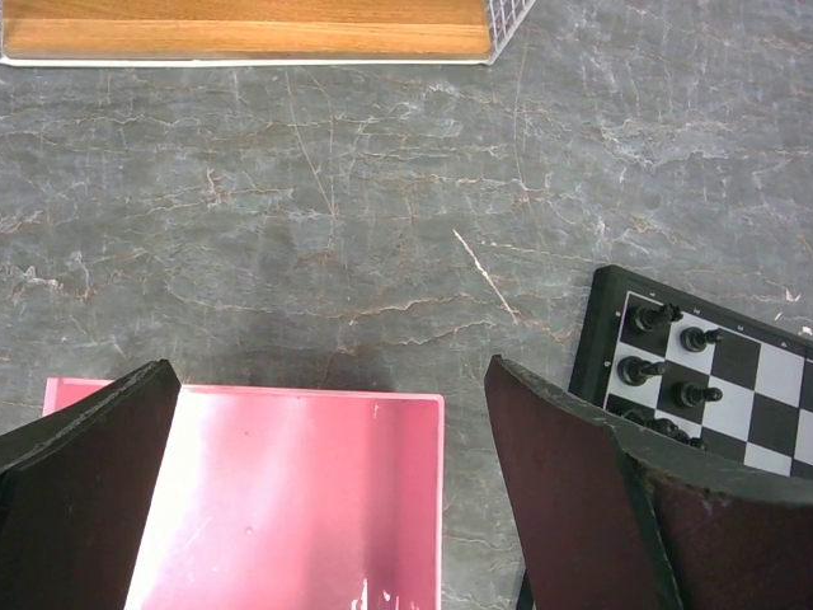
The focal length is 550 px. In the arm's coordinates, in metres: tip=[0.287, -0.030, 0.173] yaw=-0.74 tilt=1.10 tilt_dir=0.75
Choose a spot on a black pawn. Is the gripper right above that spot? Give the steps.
Black pawn: pixel (696, 337)
Where the gripper would land: (286, 399)
Gap right in the image ≈ 0.242 m
Gap up in the image ≈ 0.037 m
Image right, in the arm's axes = (cos(yaw), sin(yaw)) = (cos(-0.74), sin(-0.74)) = (0.738, -0.674)
Image up, in the arm's axes = (-sin(yaw), cos(yaw)) = (0.674, 0.738)
Move = gap right * image right + gap up * image up = 0.242 * (0.738, -0.674) + 0.037 * (0.674, 0.738) = (0.204, -0.136) m
Goal = tip + move = (0.287, -0.030) + (0.204, -0.136) = (0.491, -0.166) m
Length of the move = sqrt(0.204^2 + (-0.136)^2) = 0.245 m
Lined up (within 0.02 m)? 0.245 >= 0.02, so no
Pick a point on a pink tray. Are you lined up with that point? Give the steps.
Pink tray: pixel (292, 526)
Where the gripper would land: (286, 399)
Gap right in the image ≈ 0.005 m
Gap up in the image ≈ -0.067 m
Image right, in the arm's axes = (cos(yaw), sin(yaw)) = (cos(-0.74), sin(-0.74)) = (0.738, -0.674)
Image up, in the arm's axes = (-sin(yaw), cos(yaw)) = (0.674, 0.738)
Move = gap right * image right + gap up * image up = 0.005 * (0.738, -0.674) + (-0.067) * (0.674, 0.738) = (-0.041, -0.053) m
Goal = tip + move = (0.287, -0.030) + (-0.041, -0.053) = (0.246, -0.083) m
Length of the move = sqrt((-0.041)^2 + (-0.053)^2) = 0.067 m
Lined up (within 0.02 m)? 0.067 >= 0.02, so no
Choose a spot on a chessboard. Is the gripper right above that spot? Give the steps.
Chessboard: pixel (733, 386)
Where the gripper would land: (286, 399)
Gap right in the image ≈ 0.271 m
Gap up in the image ≈ 0.009 m
Image right, in the arm's axes = (cos(yaw), sin(yaw)) = (cos(-0.74), sin(-0.74)) = (0.738, -0.674)
Image up, in the arm's axes = (-sin(yaw), cos(yaw)) = (0.674, 0.738)
Move = gap right * image right + gap up * image up = 0.271 * (0.738, -0.674) + 0.009 * (0.674, 0.738) = (0.206, -0.176) m
Goal = tip + move = (0.287, -0.030) + (0.206, -0.176) = (0.493, -0.206) m
Length of the move = sqrt(0.206^2 + (-0.176)^2) = 0.271 m
Lined up (within 0.02 m)? 0.271 >= 0.02, so no
